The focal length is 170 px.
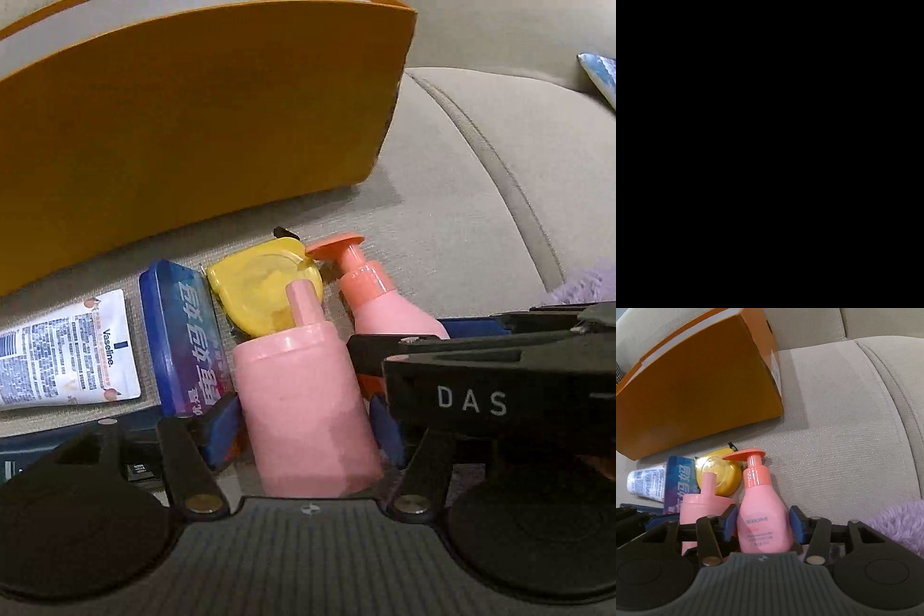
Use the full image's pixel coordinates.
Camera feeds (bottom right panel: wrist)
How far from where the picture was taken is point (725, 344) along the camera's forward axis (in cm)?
10.1

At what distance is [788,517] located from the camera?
11.4cm

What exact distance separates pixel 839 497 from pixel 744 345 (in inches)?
5.04

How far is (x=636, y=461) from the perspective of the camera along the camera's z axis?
0.800ft

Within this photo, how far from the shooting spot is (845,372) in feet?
0.554

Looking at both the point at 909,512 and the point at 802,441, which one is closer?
the point at 909,512

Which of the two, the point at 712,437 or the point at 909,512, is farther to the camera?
the point at 712,437

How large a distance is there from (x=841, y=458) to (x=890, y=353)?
173mm

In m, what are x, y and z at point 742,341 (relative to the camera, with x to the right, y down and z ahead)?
(-0.018, -0.081, 0.100)

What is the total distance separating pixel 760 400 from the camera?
0.150 m

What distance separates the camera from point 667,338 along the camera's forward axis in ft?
0.791

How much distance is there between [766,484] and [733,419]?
80mm

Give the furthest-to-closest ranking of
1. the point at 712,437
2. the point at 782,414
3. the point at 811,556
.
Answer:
the point at 712,437, the point at 782,414, the point at 811,556

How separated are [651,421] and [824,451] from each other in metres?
0.174

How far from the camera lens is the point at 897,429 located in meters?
0.126

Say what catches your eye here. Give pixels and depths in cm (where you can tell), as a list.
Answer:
- pink pump bottle [761, 509]: 11.0 cm
- purple fluffy blanket [914, 536]
- beige sofa seat [838, 450]: 13.9 cm

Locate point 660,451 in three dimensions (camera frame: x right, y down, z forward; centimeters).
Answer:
(-15.5, -1.7, 22.3)

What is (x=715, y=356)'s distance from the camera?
0.356ft
